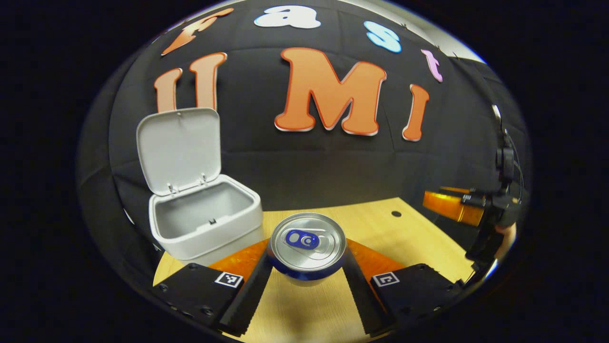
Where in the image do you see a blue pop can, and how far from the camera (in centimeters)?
(308, 247), 10.0 centimeters

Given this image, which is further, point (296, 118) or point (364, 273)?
point (296, 118)

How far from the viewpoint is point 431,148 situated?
628mm

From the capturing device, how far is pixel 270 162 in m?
0.525

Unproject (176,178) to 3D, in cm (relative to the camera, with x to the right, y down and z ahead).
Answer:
(-31.8, 0.8, 28.0)

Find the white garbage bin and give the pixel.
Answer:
(210, 224)

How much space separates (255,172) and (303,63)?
452 mm

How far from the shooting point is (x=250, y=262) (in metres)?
0.091

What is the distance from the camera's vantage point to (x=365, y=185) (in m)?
0.678

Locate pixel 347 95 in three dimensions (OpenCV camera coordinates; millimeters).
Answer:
(139, -297, 423)

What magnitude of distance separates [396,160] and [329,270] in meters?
0.700

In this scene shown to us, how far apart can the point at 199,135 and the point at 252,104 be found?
195mm

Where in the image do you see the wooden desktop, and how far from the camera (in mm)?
[380,229], 562 mm

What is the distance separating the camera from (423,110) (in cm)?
49.1

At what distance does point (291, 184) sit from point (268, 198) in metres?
0.121

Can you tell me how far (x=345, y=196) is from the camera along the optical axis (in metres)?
0.696

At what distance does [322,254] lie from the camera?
0.098m

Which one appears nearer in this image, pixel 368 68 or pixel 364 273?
pixel 364 273

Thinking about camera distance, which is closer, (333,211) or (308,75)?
(308,75)

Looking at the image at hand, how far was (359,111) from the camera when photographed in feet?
1.516
